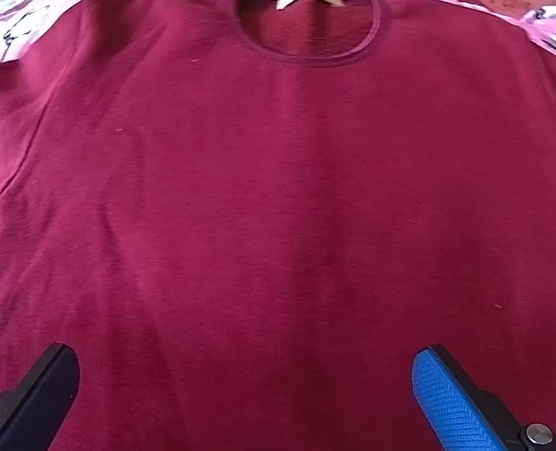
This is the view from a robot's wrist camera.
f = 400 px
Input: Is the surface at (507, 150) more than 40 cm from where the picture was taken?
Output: nope
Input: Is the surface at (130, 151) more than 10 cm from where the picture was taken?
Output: yep
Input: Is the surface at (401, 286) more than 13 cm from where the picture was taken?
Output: yep
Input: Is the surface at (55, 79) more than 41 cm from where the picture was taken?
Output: nope
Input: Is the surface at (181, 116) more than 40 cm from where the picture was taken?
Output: nope
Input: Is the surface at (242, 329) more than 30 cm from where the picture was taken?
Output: nope
